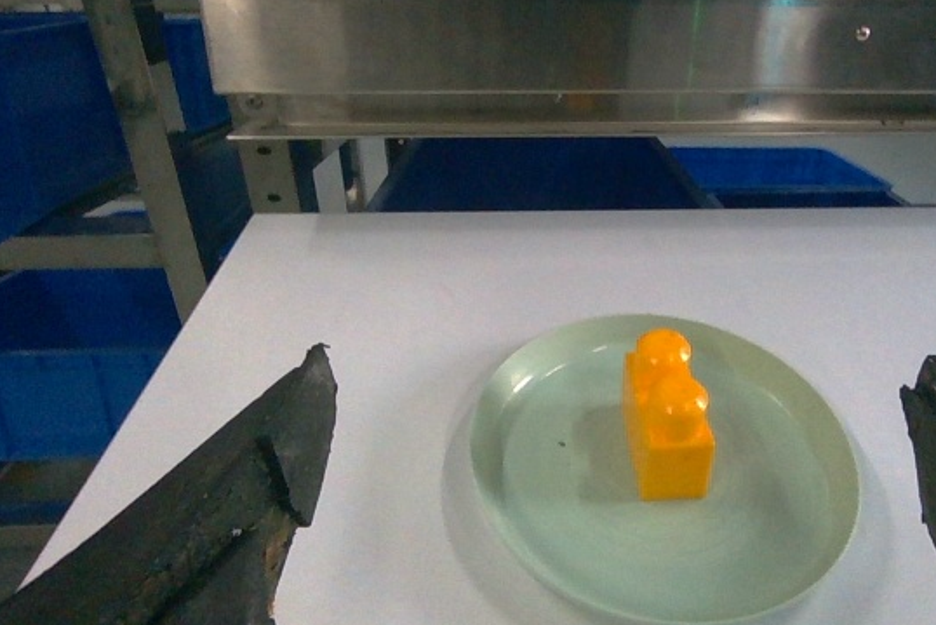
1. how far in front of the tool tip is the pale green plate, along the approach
14.3 centimetres
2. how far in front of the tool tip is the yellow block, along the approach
14.3 centimetres
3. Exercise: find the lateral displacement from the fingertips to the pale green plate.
left by 1.3 centimetres
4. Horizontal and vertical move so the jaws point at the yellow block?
right by 4.1 centimetres and down by 14.8 centimetres
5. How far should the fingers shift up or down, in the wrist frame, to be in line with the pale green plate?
down by 19.5 centimetres
